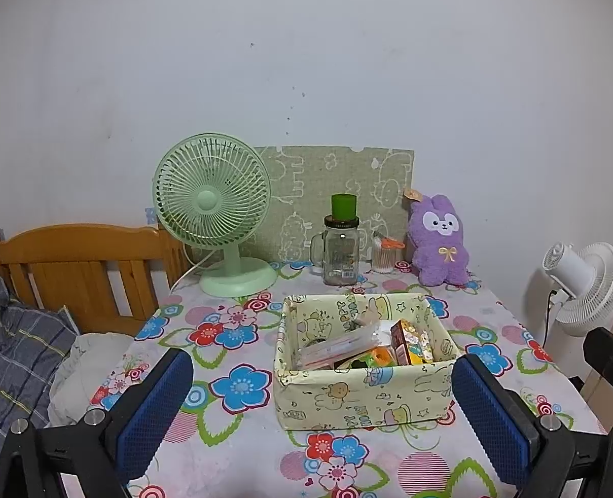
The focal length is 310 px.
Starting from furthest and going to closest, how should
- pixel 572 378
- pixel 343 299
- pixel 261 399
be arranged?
1. pixel 572 378
2. pixel 343 299
3. pixel 261 399

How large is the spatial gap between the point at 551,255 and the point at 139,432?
3.041ft

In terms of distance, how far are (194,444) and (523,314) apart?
1018mm

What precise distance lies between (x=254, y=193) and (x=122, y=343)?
17.55 inches

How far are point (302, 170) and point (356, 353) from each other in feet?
1.624

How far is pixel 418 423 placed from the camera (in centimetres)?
31.0

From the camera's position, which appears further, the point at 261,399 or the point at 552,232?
the point at 552,232

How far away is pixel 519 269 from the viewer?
79.2cm

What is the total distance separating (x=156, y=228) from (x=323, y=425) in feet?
2.107

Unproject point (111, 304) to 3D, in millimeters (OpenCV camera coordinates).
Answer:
(-612, 166, 830)

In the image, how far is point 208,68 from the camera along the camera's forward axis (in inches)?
24.80

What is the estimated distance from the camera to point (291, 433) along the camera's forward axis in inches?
12.25

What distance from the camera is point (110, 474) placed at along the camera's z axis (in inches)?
1.78

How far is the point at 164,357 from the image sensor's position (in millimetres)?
98

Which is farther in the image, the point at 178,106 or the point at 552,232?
the point at 552,232

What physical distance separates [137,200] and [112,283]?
28.0 cm

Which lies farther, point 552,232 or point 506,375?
point 552,232

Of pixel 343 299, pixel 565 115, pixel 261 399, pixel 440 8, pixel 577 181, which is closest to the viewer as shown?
pixel 261 399

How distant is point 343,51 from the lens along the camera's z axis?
61.6 centimetres

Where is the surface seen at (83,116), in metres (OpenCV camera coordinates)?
(-0.626, -0.376, 0.653)

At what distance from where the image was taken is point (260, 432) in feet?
1.024

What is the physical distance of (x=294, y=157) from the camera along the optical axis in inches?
28.01

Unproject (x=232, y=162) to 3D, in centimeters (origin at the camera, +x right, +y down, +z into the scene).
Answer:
(-12.3, -14.5, 49.6)
